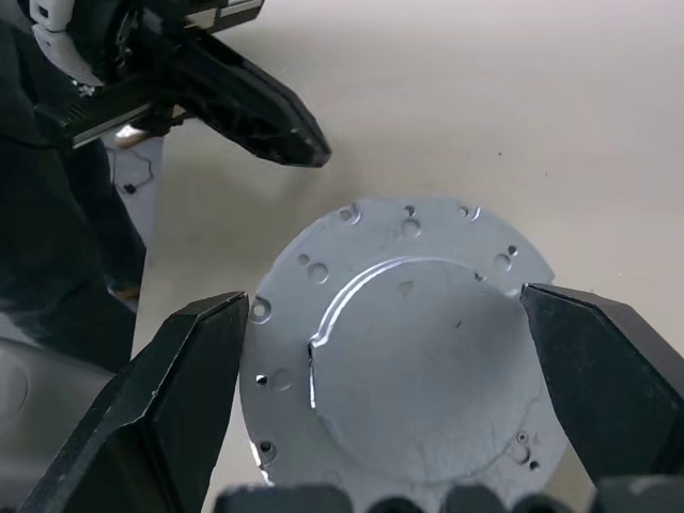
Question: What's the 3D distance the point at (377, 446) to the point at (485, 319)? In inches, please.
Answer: about 1.5 in

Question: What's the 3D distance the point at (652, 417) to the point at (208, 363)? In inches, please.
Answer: about 2.8 in

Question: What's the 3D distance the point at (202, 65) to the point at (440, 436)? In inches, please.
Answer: about 5.9 in

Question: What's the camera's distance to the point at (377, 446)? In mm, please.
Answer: about 91 mm

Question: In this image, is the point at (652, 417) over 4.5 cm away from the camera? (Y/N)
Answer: Y

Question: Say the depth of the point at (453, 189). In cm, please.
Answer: about 22.6 cm

